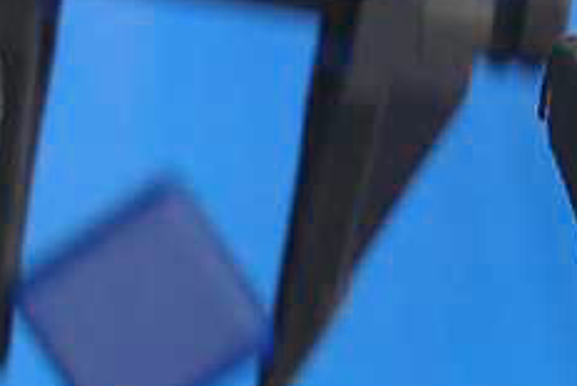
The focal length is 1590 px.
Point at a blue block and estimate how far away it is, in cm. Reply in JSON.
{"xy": [143, 312], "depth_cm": 24.7}
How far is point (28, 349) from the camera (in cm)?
47.3
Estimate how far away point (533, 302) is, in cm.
49.7
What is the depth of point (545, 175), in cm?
53.7
